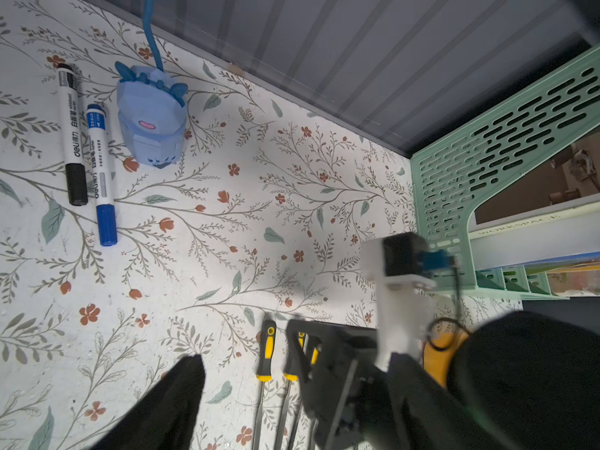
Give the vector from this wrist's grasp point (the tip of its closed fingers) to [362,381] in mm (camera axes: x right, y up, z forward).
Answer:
(47, -55, 87)

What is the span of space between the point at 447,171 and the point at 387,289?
34.0cm

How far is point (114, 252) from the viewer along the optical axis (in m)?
0.249

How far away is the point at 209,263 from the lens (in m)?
0.289

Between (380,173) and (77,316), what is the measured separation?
0.460m

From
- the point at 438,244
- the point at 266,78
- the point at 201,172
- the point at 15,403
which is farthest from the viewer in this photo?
the point at 438,244

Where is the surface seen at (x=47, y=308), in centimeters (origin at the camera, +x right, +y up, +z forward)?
(-22.4, -6.9, 21.6)

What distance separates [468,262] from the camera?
0.394m

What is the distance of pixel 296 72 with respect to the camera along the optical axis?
402 mm

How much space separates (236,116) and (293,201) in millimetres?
137

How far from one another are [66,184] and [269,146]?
235 mm

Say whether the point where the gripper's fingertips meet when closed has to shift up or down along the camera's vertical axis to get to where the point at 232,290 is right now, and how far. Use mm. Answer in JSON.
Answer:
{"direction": "down", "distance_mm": 22}

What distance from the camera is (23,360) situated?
20.2cm

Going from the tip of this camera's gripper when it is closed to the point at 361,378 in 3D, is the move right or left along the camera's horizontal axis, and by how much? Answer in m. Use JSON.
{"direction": "right", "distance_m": 0.047}

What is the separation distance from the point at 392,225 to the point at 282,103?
0.880 feet

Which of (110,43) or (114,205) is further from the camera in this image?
(110,43)

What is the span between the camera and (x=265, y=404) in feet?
0.933

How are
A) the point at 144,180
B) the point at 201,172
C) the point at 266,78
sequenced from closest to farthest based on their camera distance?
1. the point at 144,180
2. the point at 201,172
3. the point at 266,78

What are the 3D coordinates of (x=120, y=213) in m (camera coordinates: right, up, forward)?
(-0.189, 0.012, 0.259)

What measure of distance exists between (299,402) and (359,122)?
1.443 ft

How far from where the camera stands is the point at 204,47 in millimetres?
374

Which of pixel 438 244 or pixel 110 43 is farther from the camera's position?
pixel 438 244

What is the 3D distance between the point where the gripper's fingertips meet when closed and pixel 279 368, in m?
0.234

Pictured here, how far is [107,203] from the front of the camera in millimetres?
243

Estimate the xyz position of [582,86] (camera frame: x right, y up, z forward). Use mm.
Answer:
(335, 154, 310)

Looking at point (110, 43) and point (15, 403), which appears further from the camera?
point (110, 43)

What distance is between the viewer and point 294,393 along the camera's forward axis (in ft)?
0.995
